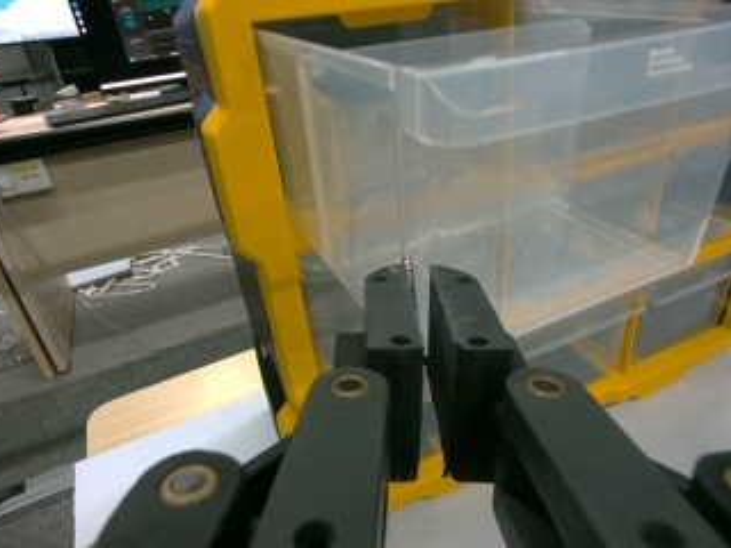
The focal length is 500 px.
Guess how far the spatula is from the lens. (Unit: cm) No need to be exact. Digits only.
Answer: not found
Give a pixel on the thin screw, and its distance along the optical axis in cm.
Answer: (407, 272), 12 cm
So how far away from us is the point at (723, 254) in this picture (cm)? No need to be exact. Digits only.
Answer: 36
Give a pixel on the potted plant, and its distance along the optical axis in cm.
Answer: no potted plant in view
